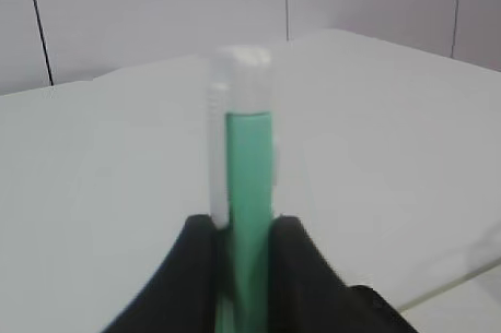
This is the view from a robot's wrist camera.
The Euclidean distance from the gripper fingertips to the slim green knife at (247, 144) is 27 millimetres.
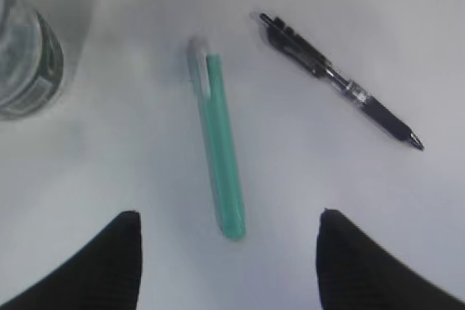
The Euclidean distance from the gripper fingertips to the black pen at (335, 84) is 187 millimetres.
